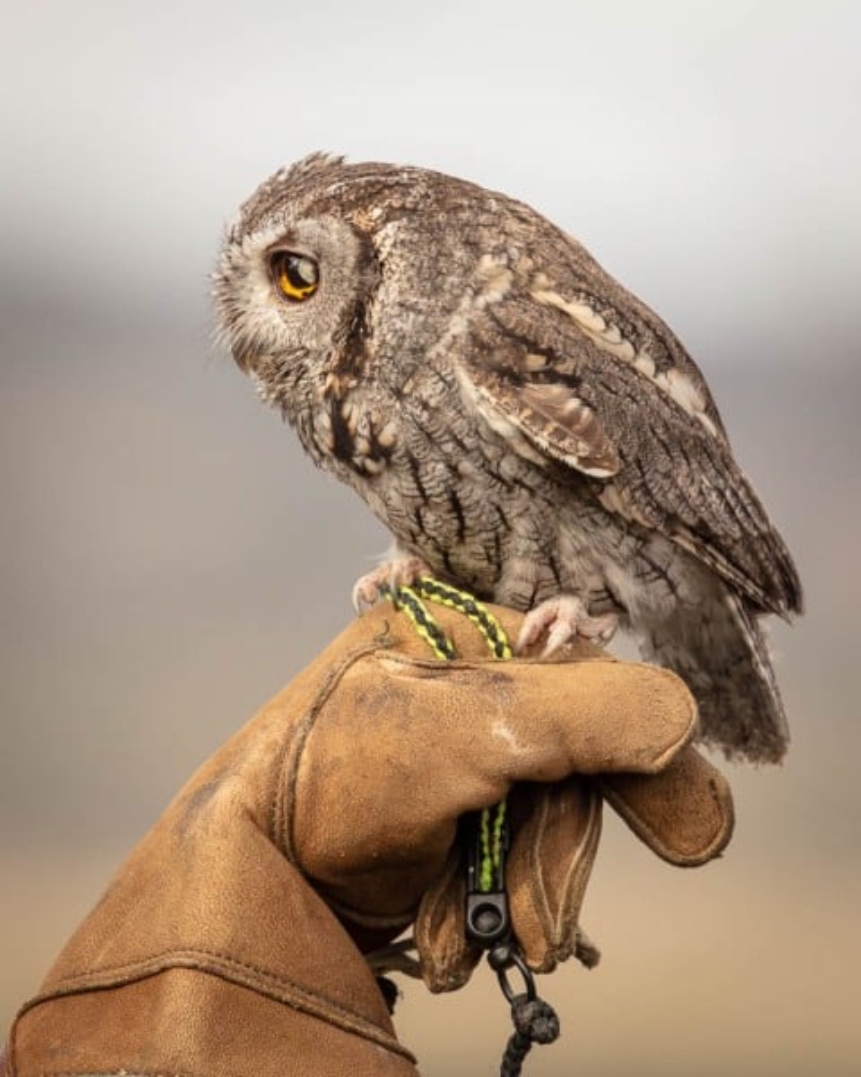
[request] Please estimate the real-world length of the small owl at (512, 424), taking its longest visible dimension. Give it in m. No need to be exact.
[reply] 0.20 metres.
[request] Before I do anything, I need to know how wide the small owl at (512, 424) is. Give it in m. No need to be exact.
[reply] 0.10 metres.
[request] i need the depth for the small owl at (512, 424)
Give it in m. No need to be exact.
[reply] 0.57 metres.
